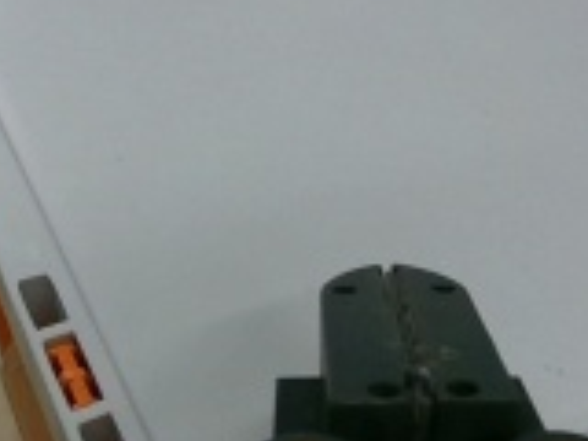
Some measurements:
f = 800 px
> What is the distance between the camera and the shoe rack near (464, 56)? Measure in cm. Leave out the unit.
17.5
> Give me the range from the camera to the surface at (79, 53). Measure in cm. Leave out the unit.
16.1
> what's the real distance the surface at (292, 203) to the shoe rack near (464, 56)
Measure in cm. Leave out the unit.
7.1
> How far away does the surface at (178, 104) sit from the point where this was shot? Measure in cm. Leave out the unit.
14.9
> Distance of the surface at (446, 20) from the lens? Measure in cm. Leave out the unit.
18.5
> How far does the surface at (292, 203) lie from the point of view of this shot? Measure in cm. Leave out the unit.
12.4
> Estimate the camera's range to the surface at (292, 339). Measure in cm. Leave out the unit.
9.7
